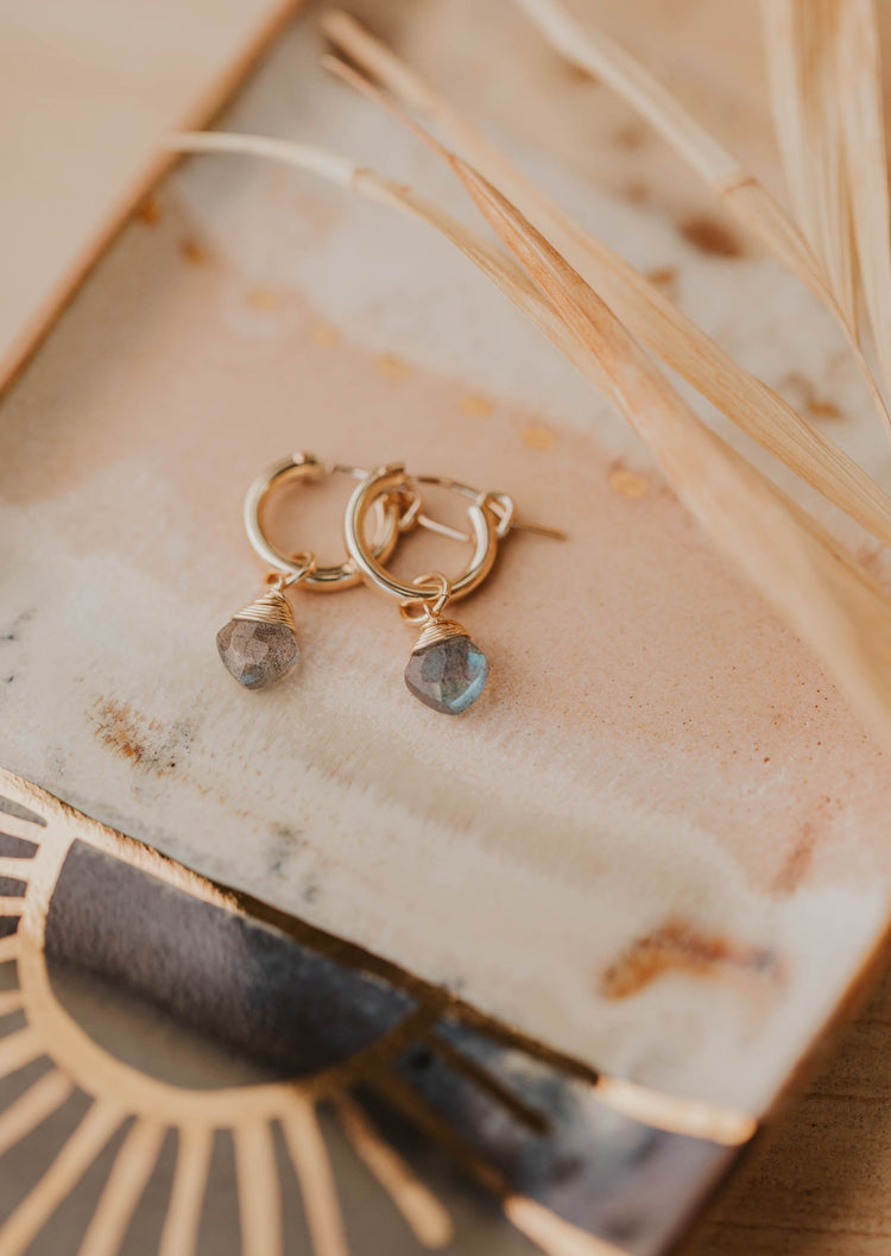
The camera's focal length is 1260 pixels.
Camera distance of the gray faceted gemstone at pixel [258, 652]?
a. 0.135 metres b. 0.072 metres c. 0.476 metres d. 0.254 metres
a
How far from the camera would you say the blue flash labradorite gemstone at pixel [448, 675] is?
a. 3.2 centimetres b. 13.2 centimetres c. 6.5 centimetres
b
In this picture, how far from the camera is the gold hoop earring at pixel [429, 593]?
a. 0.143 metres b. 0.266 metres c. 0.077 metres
a
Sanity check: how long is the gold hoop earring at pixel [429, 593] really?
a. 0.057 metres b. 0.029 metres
b
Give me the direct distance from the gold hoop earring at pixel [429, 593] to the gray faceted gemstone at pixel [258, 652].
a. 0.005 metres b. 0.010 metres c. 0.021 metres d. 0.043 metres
c
